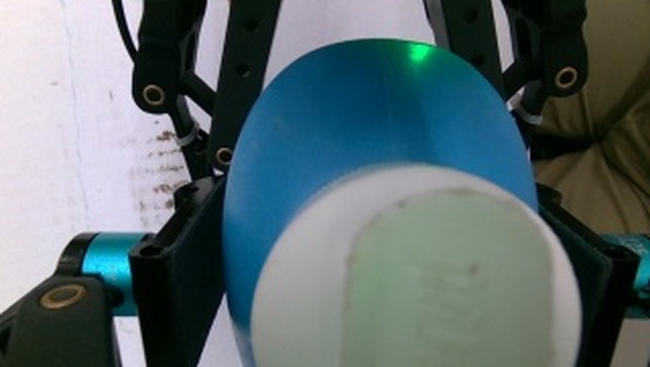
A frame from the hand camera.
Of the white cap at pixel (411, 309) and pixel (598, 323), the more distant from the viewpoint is pixel (598, 323).
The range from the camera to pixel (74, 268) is 7.9 cm.
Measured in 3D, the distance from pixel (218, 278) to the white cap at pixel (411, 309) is 5.1 cm.
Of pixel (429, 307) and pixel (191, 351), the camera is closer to pixel (429, 307).
